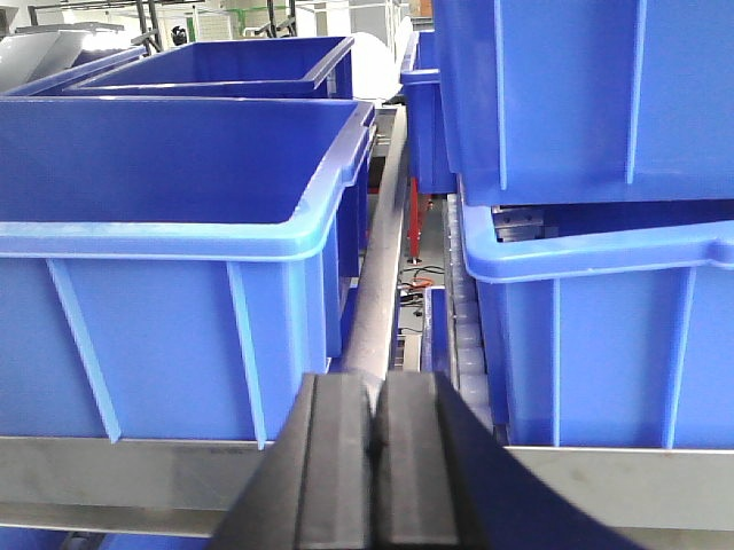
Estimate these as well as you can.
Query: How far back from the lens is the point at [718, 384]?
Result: around 0.330 metres
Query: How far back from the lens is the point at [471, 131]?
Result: around 0.338 metres
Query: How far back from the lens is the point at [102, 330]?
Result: around 0.333 metres
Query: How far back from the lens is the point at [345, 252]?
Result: around 0.524 metres
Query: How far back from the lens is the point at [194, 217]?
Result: around 0.629 metres
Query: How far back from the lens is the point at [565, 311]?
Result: around 0.316 metres
